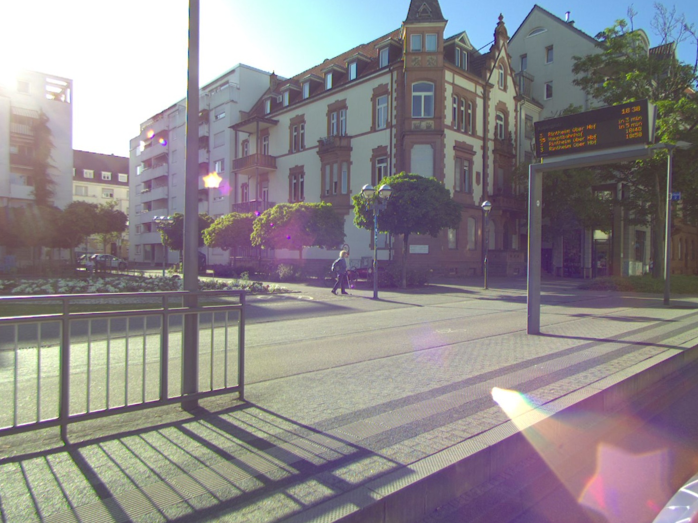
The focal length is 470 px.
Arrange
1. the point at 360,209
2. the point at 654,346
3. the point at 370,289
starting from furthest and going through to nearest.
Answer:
1. the point at 360,209
2. the point at 370,289
3. the point at 654,346

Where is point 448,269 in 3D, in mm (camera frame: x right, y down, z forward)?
(6397, 500, 30768)

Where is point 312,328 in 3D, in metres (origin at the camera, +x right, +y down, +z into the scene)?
(-0.73, 1.26, 9.17)

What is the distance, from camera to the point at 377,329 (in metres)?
8.66

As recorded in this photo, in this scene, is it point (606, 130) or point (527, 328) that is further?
point (527, 328)

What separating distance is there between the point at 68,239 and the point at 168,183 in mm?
29478

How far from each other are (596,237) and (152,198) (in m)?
50.3

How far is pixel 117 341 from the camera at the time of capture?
778 cm

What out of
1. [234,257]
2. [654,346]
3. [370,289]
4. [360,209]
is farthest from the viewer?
[234,257]

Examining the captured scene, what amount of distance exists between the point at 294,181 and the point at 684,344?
34.5m

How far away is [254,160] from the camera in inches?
1543

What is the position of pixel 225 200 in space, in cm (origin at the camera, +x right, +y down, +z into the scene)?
(-1261, -598, 4687)

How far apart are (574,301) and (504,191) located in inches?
789

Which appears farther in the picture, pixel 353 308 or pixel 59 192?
pixel 59 192

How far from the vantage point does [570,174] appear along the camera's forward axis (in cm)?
3177

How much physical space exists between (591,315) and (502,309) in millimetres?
2247

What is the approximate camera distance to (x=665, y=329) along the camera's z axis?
824cm

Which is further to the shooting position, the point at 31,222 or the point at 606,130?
the point at 31,222

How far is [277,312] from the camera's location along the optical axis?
12064 millimetres

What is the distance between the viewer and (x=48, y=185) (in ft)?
144

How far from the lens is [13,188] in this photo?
1637 inches

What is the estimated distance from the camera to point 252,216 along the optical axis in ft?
109

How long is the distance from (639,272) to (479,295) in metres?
13.5
